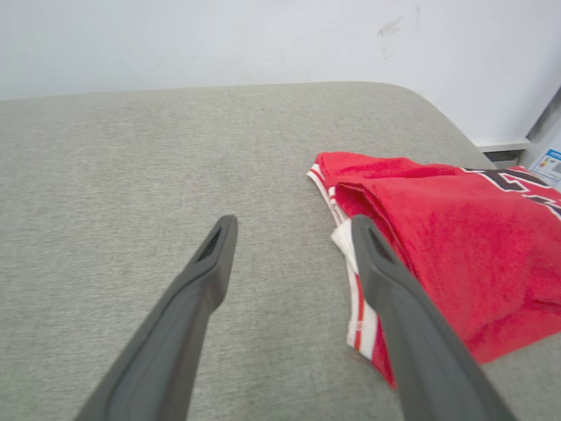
In the real scene, point column 93, row 273 and point column 3, row 166 are separated by 0.168 metres, point to point.
In camera coordinates, point column 3, row 166 has a depth of 0.256 metres.
Along the camera's viewing axis, point column 112, row 320 is 0.169 metres out.
